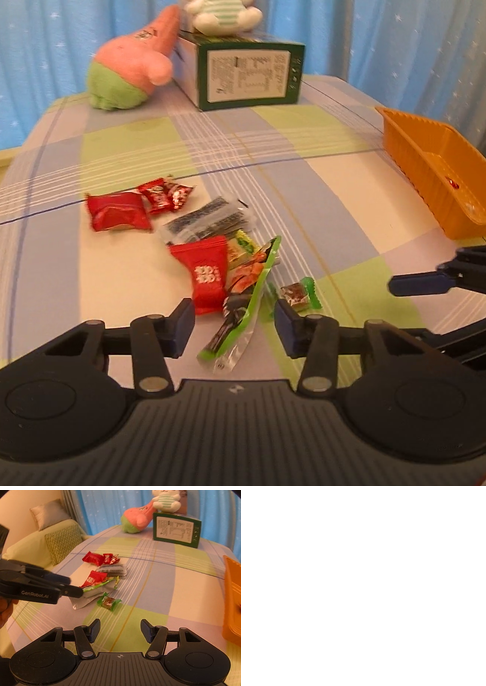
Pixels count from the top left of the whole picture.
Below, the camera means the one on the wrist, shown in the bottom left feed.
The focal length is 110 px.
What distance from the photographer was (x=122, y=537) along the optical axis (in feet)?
1.608

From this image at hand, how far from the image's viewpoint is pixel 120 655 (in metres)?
0.056

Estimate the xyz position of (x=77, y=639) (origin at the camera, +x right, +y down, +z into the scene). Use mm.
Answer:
(-30, 32, 71)

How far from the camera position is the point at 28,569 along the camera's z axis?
0.453ft

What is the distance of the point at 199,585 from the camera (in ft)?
0.786

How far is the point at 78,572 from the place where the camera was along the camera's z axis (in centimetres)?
33.2

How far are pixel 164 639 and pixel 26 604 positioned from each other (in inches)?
15.06

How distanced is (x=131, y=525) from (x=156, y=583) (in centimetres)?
36.6

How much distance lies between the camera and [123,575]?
279mm

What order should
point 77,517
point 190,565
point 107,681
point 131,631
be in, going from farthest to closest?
point 77,517
point 190,565
point 131,631
point 107,681

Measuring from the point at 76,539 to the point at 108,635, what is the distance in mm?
1189

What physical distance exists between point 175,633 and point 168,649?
0.289 ft

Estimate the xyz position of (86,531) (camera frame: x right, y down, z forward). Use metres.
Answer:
(-0.443, -0.813, 1.255)

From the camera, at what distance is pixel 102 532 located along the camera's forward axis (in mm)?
597

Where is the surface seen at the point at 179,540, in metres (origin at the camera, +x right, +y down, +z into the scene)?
(0.244, -0.224, 0.385)

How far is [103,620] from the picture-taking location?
21.2 cm

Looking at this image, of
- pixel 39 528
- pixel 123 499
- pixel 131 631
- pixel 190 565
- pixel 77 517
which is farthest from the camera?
pixel 77 517

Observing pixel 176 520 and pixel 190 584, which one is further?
pixel 176 520

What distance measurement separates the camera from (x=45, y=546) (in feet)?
3.131

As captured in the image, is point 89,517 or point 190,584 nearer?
point 190,584

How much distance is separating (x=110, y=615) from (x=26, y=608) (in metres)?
0.270

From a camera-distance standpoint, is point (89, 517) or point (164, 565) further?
point (89, 517)

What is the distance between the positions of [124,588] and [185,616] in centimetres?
14.9
